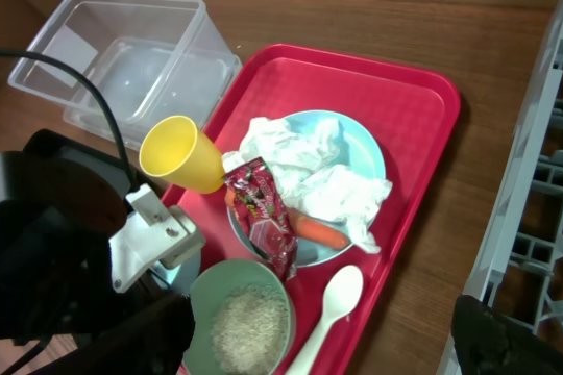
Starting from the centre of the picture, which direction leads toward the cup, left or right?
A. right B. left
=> B.
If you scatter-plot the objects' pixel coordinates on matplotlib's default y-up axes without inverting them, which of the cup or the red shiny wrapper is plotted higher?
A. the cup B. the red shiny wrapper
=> B.
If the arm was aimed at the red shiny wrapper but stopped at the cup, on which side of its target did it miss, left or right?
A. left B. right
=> A.
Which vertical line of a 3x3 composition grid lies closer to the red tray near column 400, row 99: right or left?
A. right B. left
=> A.
